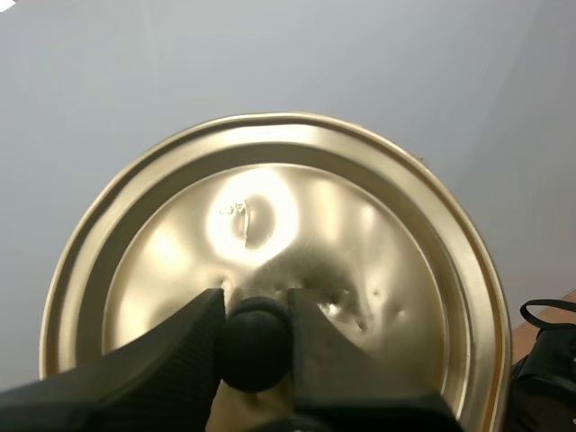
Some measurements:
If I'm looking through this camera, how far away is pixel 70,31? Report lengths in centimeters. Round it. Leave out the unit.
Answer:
36
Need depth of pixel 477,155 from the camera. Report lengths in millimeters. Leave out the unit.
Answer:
518
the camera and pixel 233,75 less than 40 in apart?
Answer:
yes
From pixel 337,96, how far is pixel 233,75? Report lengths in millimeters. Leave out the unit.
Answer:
133
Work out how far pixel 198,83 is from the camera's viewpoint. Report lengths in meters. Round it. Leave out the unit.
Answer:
0.40
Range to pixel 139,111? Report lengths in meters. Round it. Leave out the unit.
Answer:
0.40
